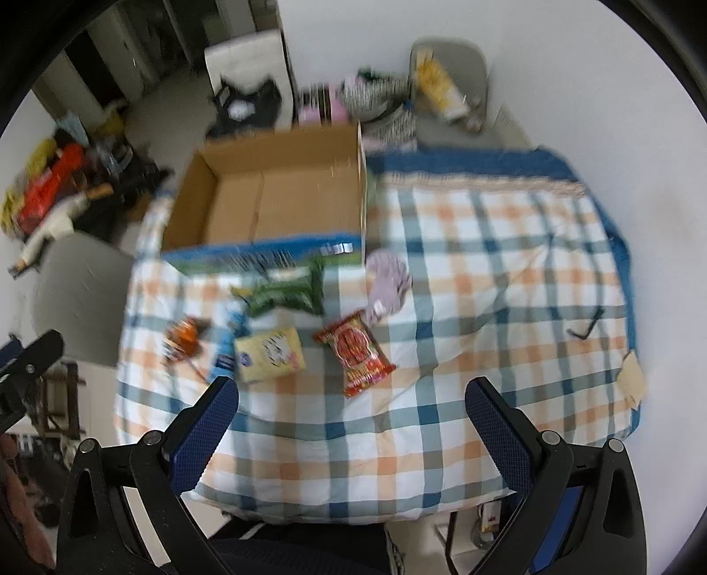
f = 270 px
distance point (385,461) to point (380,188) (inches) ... 19
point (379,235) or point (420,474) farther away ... point (379,235)
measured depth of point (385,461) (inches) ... 14
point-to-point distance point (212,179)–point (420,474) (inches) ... 26
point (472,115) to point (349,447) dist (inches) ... 56
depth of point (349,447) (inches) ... 14
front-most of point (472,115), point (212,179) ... point (212,179)
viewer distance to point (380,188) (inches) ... 19
